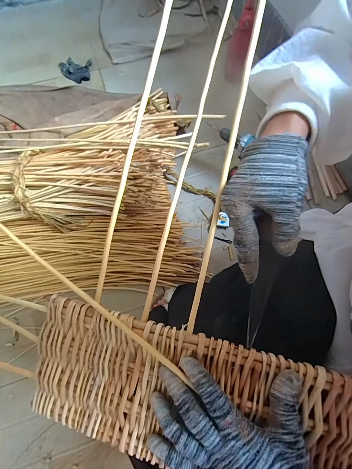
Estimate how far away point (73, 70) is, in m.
1.09
